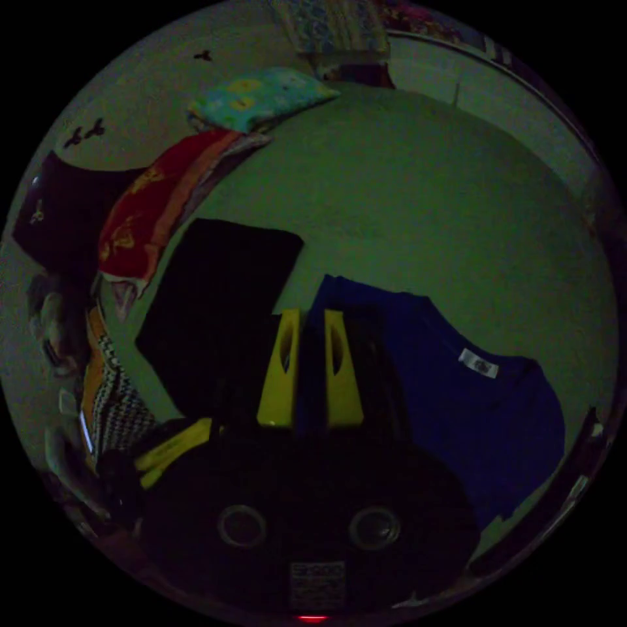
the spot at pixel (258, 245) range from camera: 332 mm
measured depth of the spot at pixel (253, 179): 419 mm
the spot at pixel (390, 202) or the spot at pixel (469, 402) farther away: the spot at pixel (390, 202)
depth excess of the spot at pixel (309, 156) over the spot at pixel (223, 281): 69 mm
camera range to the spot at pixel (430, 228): 279 mm
